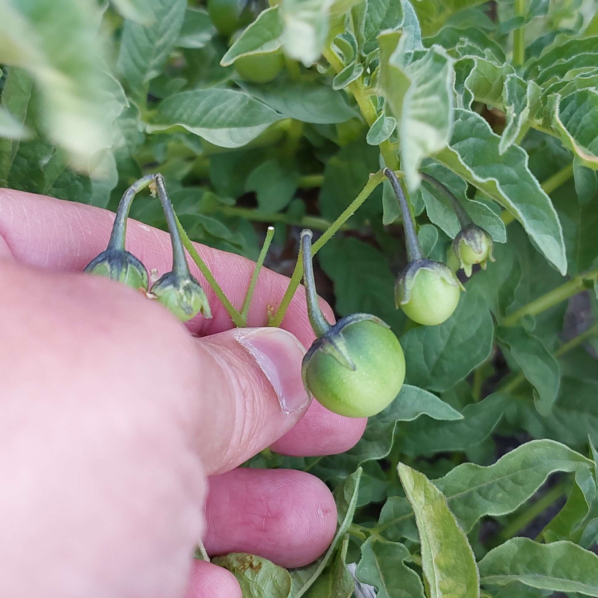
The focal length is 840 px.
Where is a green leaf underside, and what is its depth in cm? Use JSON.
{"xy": [505, 182], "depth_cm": 10.6}
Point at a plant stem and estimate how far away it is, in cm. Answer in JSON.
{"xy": [321, 243], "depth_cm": 13.3}
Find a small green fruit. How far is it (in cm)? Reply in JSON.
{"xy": [354, 367], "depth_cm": 11.7}
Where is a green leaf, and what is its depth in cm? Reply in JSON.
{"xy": [490, 484], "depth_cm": 14.6}
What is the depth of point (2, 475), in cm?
9.6
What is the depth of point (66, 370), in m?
0.101
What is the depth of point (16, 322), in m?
0.100
